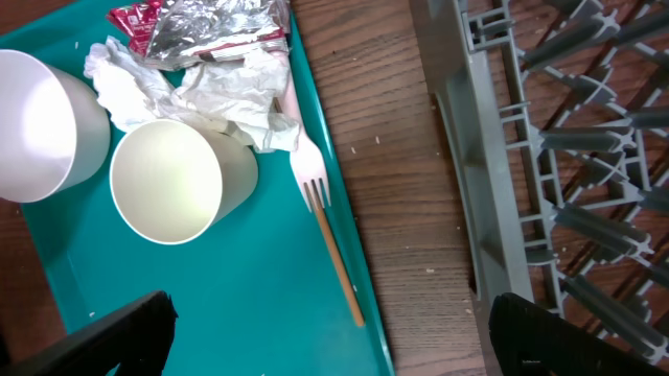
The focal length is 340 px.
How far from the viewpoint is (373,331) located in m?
0.278

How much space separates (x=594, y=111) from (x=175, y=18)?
0.287 meters

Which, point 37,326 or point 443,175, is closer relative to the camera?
point 443,175

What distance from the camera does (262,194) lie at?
0.282 metres

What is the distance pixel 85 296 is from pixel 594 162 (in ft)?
1.462

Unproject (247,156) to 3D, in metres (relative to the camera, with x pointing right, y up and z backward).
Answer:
(-0.065, 0.023, -0.260)

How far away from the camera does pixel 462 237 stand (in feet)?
0.860

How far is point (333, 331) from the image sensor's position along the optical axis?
289mm

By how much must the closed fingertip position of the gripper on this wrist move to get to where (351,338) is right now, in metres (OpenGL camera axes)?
(0.017, -0.095, -0.193)

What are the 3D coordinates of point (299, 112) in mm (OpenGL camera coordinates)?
(-24, 56, -254)

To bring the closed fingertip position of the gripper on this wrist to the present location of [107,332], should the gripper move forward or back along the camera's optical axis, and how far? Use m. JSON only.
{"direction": "back", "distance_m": 0.026}

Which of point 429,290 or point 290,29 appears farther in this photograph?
point 429,290

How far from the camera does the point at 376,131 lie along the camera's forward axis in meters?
0.262

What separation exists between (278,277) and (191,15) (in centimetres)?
21.0

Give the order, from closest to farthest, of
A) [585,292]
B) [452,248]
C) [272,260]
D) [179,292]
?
[585,292], [452,248], [272,260], [179,292]

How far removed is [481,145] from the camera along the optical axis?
168 millimetres

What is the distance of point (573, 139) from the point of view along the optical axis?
18.9 cm

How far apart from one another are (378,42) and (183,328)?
303mm

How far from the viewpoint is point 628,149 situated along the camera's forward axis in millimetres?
222

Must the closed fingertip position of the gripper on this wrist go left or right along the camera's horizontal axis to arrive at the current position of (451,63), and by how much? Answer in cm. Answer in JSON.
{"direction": "right", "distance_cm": 6.3}

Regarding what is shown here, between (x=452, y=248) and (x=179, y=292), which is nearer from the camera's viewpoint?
(x=452, y=248)

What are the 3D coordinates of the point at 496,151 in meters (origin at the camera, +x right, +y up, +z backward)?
(0.075, 0.016, -0.155)

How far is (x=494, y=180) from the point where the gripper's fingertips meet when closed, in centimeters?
10.5

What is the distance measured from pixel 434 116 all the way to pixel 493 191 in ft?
0.363

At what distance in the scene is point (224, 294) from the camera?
30.2 centimetres

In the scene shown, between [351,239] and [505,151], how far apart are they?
13.7 cm

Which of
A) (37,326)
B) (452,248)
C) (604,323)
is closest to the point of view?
(604,323)
